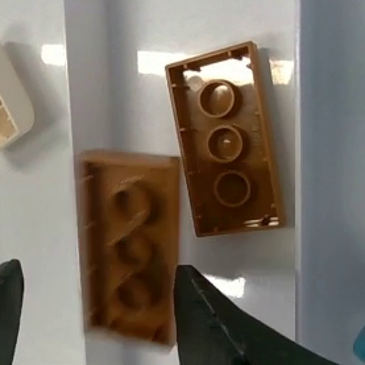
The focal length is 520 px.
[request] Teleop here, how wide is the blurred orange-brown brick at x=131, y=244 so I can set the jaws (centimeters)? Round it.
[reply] 4 cm
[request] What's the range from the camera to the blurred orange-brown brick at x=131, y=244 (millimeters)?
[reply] 178 mm
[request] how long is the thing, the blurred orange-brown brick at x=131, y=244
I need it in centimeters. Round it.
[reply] 6 cm
